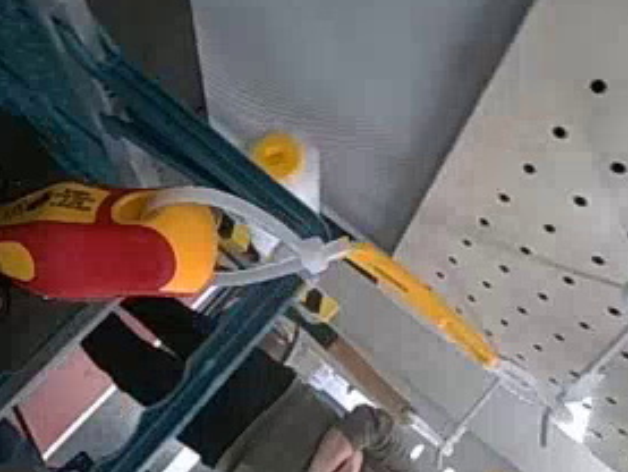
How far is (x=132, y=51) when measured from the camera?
0.407 meters

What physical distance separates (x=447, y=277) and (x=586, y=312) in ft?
0.326

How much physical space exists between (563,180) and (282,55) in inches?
8.88

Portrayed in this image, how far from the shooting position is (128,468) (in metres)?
0.129

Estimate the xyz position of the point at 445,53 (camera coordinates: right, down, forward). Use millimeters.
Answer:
(72, -102, 281)

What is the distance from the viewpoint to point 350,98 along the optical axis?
0.362 m

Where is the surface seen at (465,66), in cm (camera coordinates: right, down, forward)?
(8.3, -9.3, 27.9)

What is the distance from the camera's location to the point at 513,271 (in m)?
0.327

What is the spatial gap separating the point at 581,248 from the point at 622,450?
0.223m

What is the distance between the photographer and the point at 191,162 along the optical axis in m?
0.184

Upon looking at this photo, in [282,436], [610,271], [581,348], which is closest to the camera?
[610,271]

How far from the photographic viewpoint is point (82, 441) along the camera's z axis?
10.763ft

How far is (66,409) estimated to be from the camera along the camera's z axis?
10.286ft

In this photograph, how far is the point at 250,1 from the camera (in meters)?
0.361

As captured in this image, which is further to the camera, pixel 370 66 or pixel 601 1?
pixel 370 66

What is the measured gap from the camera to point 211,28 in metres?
0.420

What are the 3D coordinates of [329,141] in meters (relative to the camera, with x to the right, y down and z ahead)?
(0.012, -0.079, 0.419)

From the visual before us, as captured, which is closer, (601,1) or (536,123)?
(601,1)

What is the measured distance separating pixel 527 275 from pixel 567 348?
0.069m

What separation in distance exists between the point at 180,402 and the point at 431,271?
0.286 metres

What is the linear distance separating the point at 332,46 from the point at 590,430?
0.359m

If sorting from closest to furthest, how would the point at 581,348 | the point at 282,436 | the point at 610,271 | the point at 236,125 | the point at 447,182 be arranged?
the point at 610,271 < the point at 447,182 < the point at 581,348 < the point at 236,125 < the point at 282,436

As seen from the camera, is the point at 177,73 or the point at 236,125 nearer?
the point at 177,73
